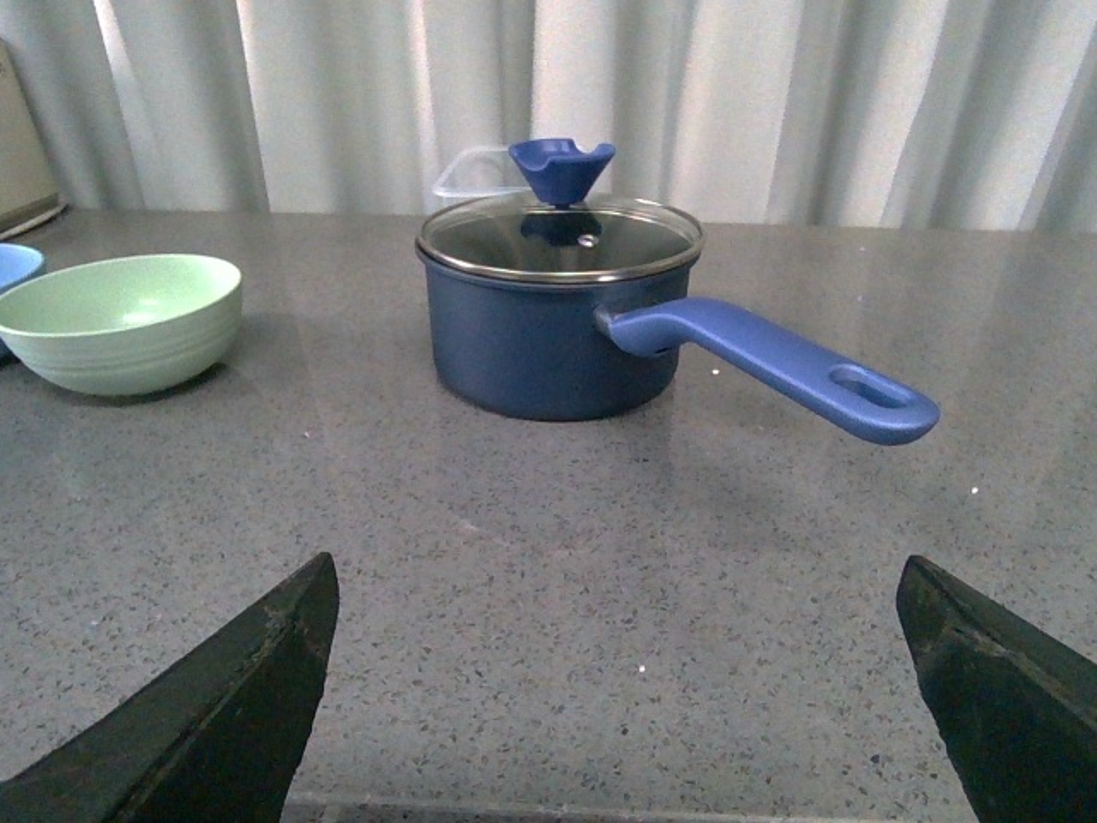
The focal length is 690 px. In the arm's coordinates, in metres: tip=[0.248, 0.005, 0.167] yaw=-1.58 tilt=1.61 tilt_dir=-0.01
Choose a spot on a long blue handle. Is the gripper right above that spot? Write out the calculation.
Long blue handle: pixel (780, 364)
Spot straight below the gripper: below the image
Gap right in the image ≈ 0.076 m
Gap up in the image ≈ 0.155 m
Image right, in the arm's axes = (cos(yaw), sin(yaw)) = (cos(-1.58), sin(-1.58)) = (-0.009, -1.000)
Image up, in the arm's axes = (-sin(yaw), cos(yaw)) = (1.000, -0.009)
Move = gap right × image right + gap up × image up = 0.076 × (-0.009, -1.000) + 0.155 × (1.000, -0.009) = (0.154, -0.077) m
Goal = tip + move = (0.248, 0.005) + (0.154, -0.077) = (0.402, -0.072) m
Distance to move = √(0.154² + (-0.077)²) = 0.172 m
Lined up (within 0.02 m)? 0.172 ≥ 0.02, so no
